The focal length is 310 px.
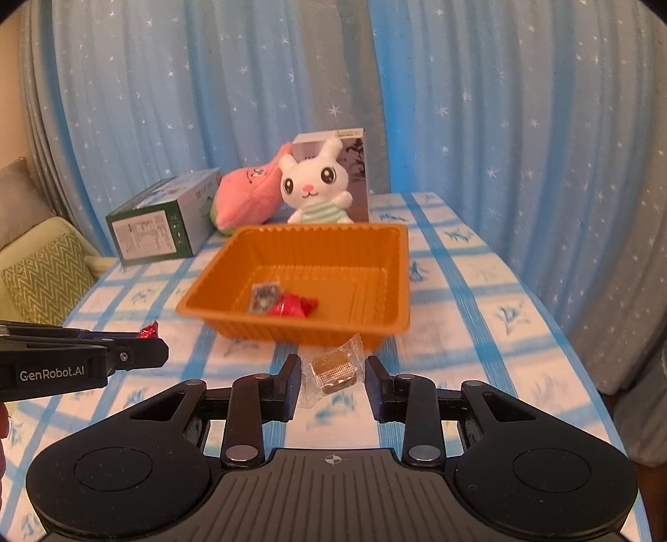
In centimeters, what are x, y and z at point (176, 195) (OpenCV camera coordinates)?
(-30.9, -18.3, 54.2)

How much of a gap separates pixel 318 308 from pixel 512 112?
0.642 m

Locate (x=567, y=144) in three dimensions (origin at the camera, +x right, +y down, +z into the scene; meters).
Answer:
(0.595, -0.364, 0.560)

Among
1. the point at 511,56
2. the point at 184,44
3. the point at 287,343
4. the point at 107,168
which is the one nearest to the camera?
the point at 287,343

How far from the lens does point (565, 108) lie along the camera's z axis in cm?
49.9

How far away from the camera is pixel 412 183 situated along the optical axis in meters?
0.769

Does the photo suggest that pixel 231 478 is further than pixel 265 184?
No

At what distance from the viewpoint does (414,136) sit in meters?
0.698

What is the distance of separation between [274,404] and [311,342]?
0.878ft

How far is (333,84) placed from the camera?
60.2cm

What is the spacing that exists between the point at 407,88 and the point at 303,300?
594mm

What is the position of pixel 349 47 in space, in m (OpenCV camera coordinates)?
(0.038, -0.544, 0.550)

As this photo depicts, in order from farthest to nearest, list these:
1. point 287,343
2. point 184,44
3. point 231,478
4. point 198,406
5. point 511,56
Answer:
point 184,44 > point 511,56 > point 287,343 > point 198,406 > point 231,478

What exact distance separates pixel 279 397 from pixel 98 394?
389 millimetres

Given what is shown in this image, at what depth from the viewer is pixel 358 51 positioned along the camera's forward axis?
0.561 metres

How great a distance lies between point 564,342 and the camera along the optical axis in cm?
30.5

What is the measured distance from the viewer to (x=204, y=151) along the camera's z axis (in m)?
0.826

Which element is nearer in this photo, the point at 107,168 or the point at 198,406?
the point at 198,406

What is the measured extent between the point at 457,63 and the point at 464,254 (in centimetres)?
46.6

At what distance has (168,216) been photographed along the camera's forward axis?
535 millimetres

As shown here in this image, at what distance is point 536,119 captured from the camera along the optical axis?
526 mm

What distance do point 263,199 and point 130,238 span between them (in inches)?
11.95

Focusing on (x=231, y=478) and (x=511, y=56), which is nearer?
(x=231, y=478)
